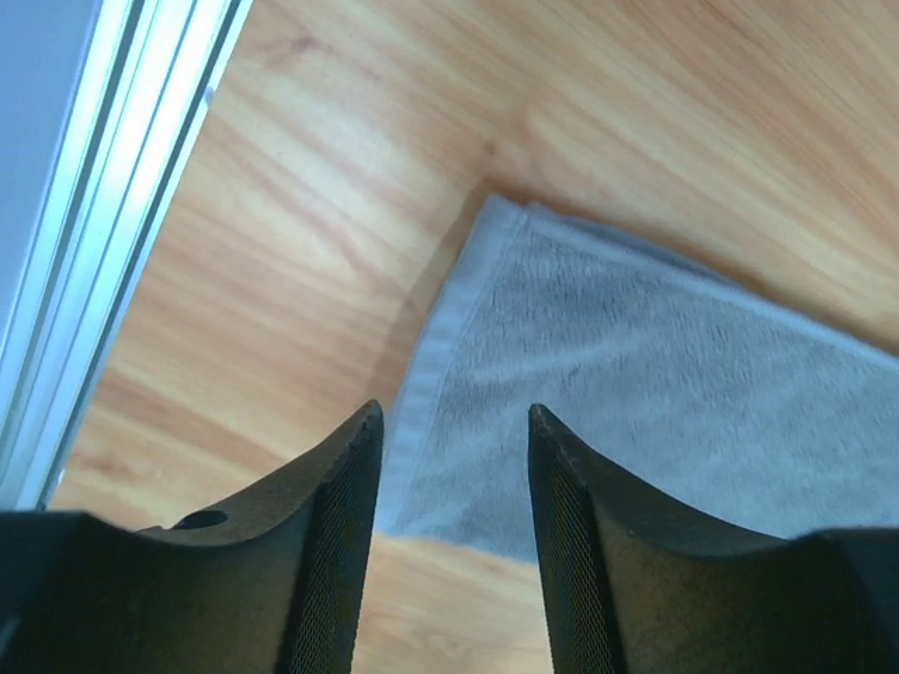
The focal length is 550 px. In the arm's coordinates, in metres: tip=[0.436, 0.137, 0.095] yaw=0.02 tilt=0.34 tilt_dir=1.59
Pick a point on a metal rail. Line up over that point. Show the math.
Metal rail: at (100, 211)
Going straight down, the gripper lands at: (456, 302)
Offset right in the picture ≈ -0.134 m
Offset up in the picture ≈ 0.033 m
Picture right, in the arm's axes = (cos(yaw), sin(yaw)) = (cos(0.02), sin(0.02)) = (1.000, 0.020)
Picture up, in the arm's axes = (-sin(yaw), cos(yaw)) = (-0.020, 1.000)
Move = offset right × picture right + offset up × picture up = -0.134 × (1.000, 0.020) + 0.033 × (-0.020, 1.000) = (-0.135, 0.030) m
Target = tip + move = (0.436, 0.137) + (-0.135, 0.030) = (0.301, 0.167) m
Distance to move = √((-0.135)² + 0.030²) = 0.138 m
Lined up already (within 0.02 m)? 0.138 ≥ 0.02, so no
